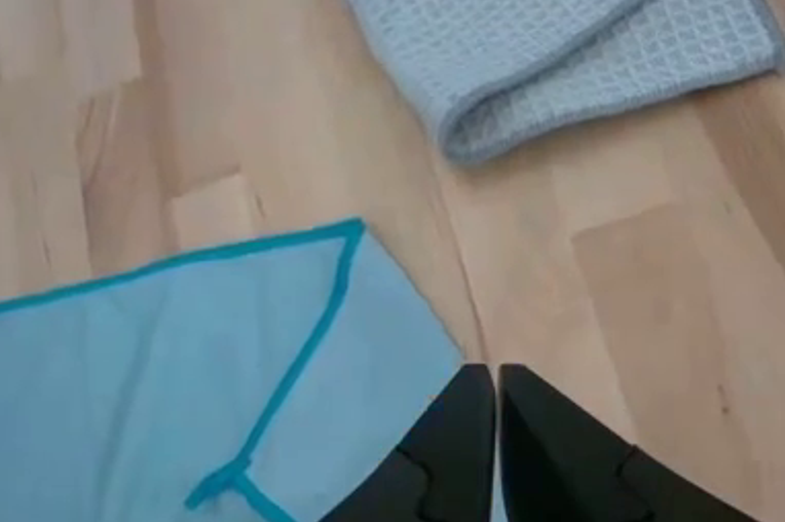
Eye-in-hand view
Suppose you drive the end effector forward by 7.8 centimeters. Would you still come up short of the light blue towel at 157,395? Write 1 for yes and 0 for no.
1
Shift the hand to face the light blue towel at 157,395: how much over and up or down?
14.1 centimeters to the left, 10.6 centimeters down
